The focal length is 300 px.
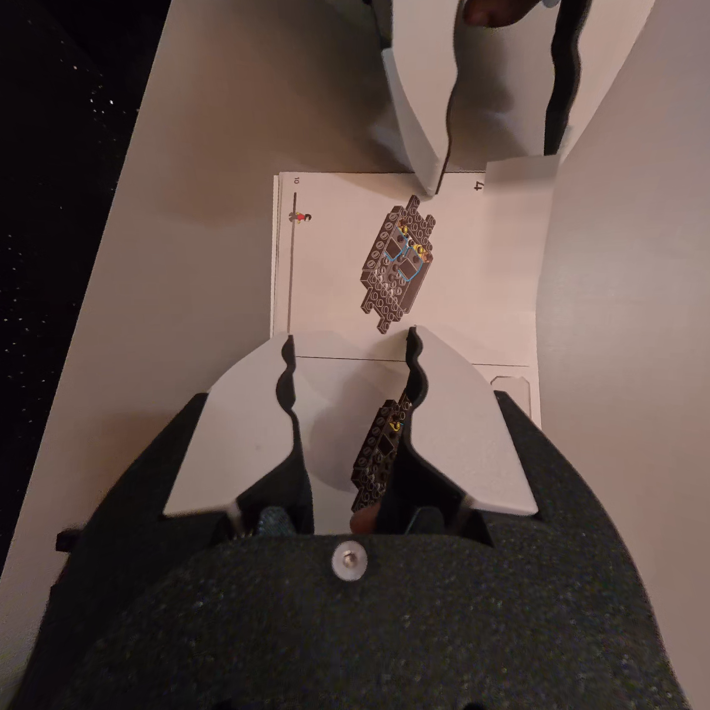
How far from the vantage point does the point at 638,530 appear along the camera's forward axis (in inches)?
5.39

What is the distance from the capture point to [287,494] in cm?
7.3

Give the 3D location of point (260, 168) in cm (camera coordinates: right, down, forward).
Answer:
(-4.9, -9.6, 15.3)

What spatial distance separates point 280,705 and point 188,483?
43 millimetres

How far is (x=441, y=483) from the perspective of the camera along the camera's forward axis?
0.215 feet

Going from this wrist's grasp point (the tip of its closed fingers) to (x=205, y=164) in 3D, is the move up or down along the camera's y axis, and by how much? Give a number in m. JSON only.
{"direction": "up", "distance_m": 0.089}

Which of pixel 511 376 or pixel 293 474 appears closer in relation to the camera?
pixel 293 474

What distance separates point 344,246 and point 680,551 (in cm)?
21.1

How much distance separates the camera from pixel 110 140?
0.158 metres

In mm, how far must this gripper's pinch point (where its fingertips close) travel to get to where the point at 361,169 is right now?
84

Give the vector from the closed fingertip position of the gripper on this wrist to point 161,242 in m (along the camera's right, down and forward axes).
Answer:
(-0.099, -0.049, 0.010)

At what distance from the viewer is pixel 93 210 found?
0.156 metres

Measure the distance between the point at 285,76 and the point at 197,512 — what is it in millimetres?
200

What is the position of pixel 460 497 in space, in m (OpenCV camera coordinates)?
(0.022, 0.030, 0.063)

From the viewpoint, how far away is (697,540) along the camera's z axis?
0.445ft

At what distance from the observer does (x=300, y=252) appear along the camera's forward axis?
0.492 feet

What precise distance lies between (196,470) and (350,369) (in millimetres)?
87

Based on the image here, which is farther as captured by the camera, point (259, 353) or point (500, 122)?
point (500, 122)

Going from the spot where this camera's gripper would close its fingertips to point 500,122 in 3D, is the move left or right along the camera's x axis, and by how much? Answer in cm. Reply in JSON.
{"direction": "right", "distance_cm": 7.4}

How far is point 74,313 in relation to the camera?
0.155 m

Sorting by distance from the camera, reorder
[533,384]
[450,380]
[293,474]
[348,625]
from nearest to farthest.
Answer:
[348,625] < [293,474] < [450,380] < [533,384]

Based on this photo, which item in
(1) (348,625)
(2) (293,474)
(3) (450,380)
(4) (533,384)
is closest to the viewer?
(1) (348,625)

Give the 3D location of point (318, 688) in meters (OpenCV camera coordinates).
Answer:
(-0.005, 0.042, 0.038)

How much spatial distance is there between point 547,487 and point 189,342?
0.512 ft

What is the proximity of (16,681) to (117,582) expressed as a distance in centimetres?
19.8

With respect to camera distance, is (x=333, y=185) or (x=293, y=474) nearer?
(x=293, y=474)

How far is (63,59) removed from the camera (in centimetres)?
15.6
